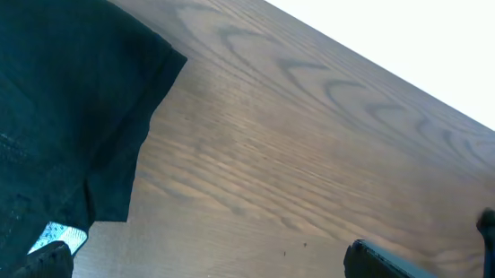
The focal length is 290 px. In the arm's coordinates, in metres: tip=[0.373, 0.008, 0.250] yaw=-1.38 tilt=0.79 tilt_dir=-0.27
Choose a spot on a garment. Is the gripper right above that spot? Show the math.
Garment: pixel (20, 108)
Going straight down, the gripper lands at: (113, 230)
Gap right in the image ≈ -0.093 m
Gap up in the image ≈ 0.103 m
Image right, in the arm's axes = (cos(yaw), sin(yaw)) = (cos(-1.38), sin(-1.38)) = (0.190, -0.982)
Image up, in the arm's axes = (-sin(yaw), cos(yaw)) = (0.982, 0.190)
Move = gap right · image right + gap up · image up = -0.093 · (0.190, -0.982) + 0.103 · (0.982, 0.190) = (0.083, 0.111) m
Target = tip + move = (0.373, 0.008) + (0.083, 0.111) = (0.456, 0.119) m
Length of the move = √(0.083² + 0.111²) = 0.139 m
Lined up (within 0.02 m)? 0.139 ≥ 0.02, so no
